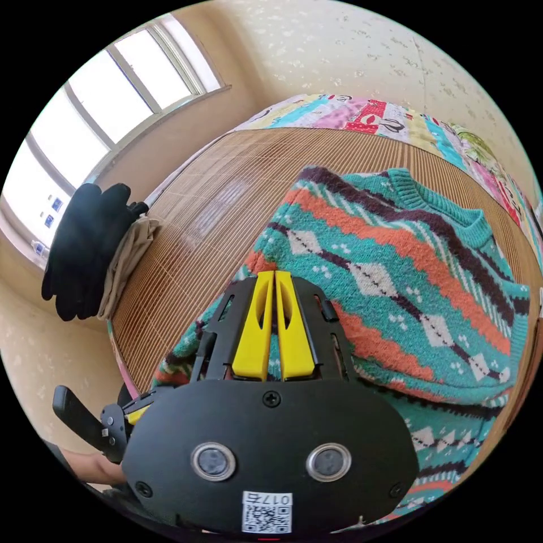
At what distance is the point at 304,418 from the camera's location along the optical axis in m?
0.038

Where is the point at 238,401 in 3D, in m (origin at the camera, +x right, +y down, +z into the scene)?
(-0.011, 0.041, 0.043)

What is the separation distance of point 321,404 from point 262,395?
0.066ft

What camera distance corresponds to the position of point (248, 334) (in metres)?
0.075

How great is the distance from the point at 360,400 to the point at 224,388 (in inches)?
1.90

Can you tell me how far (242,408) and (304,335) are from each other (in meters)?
0.044

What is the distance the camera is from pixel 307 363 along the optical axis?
62mm

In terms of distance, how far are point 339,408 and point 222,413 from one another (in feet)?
0.127

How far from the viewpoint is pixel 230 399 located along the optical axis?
44 mm

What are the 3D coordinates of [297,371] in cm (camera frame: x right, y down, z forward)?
(1.1, 3.9, 6.0)

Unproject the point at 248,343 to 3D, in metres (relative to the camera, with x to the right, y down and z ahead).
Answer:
(-0.010, 0.030, 0.070)

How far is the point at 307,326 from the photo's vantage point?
7.7cm

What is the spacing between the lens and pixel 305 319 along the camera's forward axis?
3.19 inches

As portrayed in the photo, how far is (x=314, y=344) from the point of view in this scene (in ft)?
0.226

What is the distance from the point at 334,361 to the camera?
0.061 m

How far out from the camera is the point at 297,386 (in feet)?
0.158
